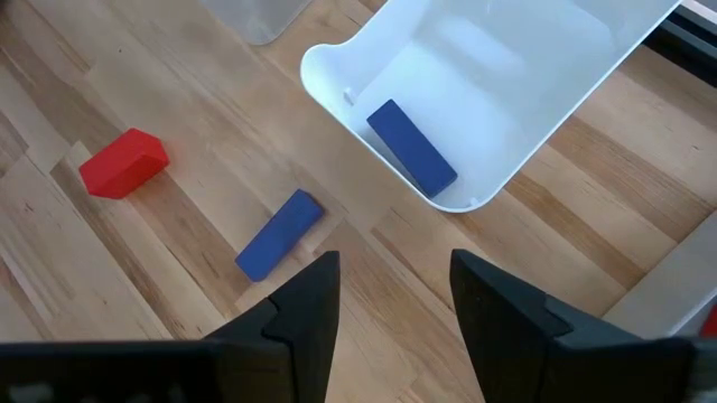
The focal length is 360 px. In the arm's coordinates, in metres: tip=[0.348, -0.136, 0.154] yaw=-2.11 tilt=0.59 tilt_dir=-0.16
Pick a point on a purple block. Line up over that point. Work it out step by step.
Purple block: at (411, 146)
Going straight down, the gripper lands at: (433, 268)
Error right in the image ≈ -0.011 m
Error up in the image ≈ 0.087 m
Image right, in the arm's axes = (cos(yaw), sin(yaw)) = (cos(-2.11), sin(-2.11)) = (-0.513, -0.858)
Image up, in the arm's axes = (-sin(yaw), cos(yaw)) = (0.858, -0.513)
Move = error right * image right + error up * image up = -0.011 * (-0.513, -0.858) + 0.087 * (0.858, -0.513) = (0.080, -0.035) m
Target = tip + move = (0.348, -0.136) + (0.080, -0.035) = (0.428, -0.171) m
Distance to move = sqrt(0.080^2 + (-0.035)^2) = 0.087 m
Lined up to begin with (within 0.02 m)? 0.087 >= 0.02, so no
